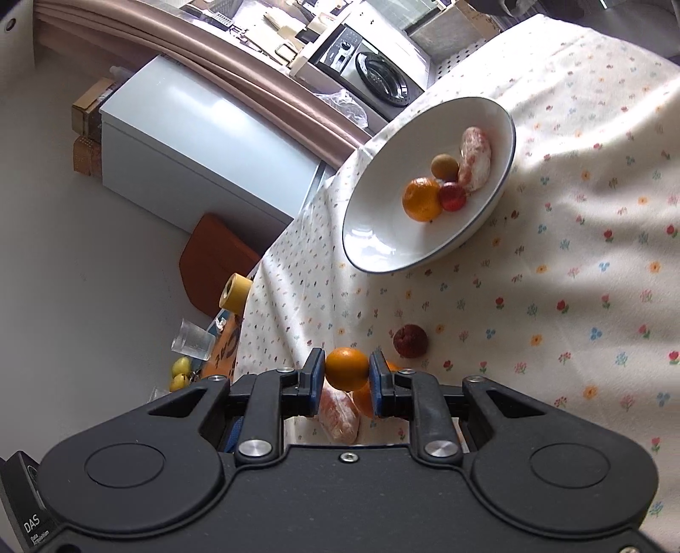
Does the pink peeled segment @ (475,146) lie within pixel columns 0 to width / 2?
no
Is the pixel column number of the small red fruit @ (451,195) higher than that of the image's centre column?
yes
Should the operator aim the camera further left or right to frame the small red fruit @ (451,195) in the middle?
right
